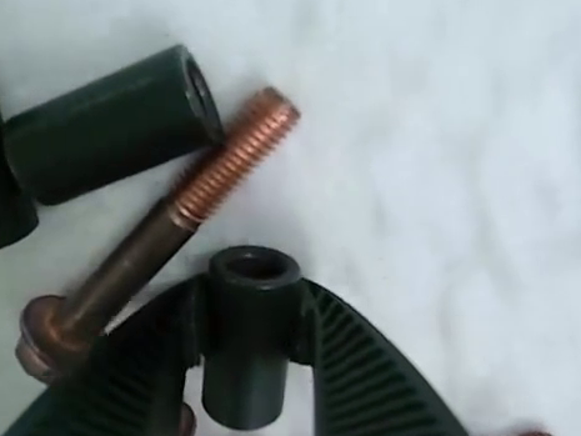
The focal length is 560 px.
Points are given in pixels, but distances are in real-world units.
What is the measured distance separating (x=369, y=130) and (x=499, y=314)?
0.06m

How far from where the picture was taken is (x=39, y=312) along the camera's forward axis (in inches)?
5.03

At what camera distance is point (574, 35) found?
0.11 metres

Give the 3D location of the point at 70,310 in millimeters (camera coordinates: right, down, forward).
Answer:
(-50, 21, 126)

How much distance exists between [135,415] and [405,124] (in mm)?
74

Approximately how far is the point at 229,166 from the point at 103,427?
0.05m

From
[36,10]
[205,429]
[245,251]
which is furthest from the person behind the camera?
[205,429]

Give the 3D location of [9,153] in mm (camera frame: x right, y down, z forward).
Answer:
(-53, -12, 104)

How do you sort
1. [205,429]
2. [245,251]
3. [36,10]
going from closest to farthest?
[36,10] < [245,251] < [205,429]

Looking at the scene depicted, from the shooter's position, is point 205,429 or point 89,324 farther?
point 205,429

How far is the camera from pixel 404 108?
0.374 feet

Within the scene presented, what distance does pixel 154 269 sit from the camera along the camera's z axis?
0.408 ft

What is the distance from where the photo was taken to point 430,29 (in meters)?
0.11

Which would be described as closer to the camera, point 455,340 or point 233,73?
point 233,73

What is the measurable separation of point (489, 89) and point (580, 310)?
58mm

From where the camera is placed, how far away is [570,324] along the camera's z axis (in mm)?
136

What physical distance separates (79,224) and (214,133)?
40mm

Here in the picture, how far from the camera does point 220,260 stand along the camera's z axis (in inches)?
4.85

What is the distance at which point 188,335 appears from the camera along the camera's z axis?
11.7 cm

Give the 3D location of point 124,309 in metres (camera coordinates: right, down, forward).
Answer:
(-0.041, 0.022, 0.136)

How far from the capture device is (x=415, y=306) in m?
0.13

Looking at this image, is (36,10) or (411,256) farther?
(411,256)

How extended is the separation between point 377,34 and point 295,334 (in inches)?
2.52
